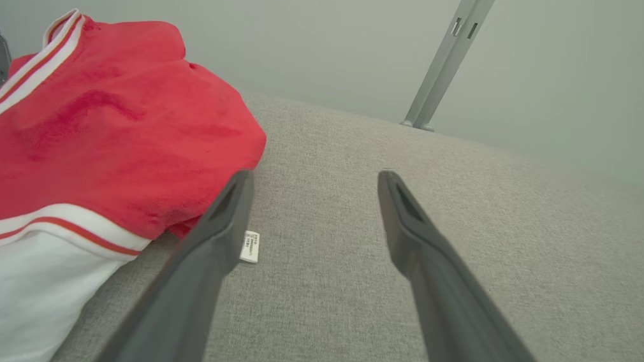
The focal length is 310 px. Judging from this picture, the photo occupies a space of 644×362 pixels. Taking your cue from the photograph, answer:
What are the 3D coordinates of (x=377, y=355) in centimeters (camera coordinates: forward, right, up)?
(19.4, 3.3, -10.6)

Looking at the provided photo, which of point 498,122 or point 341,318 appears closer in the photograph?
point 341,318

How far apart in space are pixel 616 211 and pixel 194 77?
55.9 cm

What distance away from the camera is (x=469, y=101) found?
799 mm

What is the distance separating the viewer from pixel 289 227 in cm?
24.4

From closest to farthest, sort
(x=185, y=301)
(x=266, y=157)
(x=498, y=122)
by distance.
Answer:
1. (x=185, y=301)
2. (x=266, y=157)
3. (x=498, y=122)

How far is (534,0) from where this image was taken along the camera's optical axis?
0.656 m

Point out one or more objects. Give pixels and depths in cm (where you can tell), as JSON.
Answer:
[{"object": "garment", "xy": [57, 136], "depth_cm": 18.3}, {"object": "label", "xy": [249, 246]}]

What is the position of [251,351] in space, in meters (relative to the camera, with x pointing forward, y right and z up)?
(0.176, -0.039, -0.096)

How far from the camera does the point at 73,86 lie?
0.201m

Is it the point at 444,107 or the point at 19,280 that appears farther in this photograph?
the point at 444,107

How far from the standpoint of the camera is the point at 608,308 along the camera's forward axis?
0.896ft

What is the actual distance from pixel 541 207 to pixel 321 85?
0.519m

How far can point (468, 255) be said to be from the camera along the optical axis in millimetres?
274

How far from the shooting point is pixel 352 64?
71.1 cm

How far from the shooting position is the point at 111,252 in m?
0.152

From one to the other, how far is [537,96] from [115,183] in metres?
0.946

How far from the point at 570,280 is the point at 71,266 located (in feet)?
1.230
